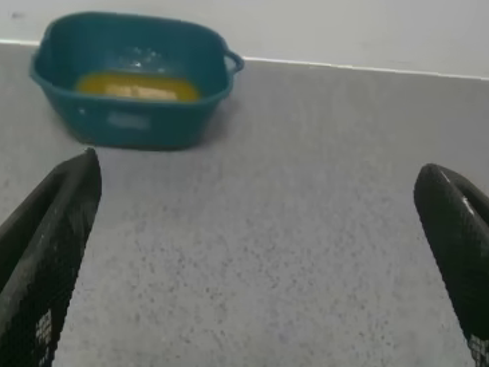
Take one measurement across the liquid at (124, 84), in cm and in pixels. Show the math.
True size ≈ 15.3 cm
Opposite edges: (77, 81), (197, 90)
Apparent size = sqrt((197 - 77)^2 + (90 - 81)^2) = 120 px
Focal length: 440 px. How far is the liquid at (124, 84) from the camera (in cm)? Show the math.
Distance from the camera = focal length * true size / apparent size = 440 * 15.3 / 120 = 56.1 cm
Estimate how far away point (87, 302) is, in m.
0.332
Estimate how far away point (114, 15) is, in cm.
55.0
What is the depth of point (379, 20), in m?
0.683
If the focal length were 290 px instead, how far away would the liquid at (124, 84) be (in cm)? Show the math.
Distance from the camera = focal length * true size / apparent size = 290 * 15.3 / 120 = 37.0 cm
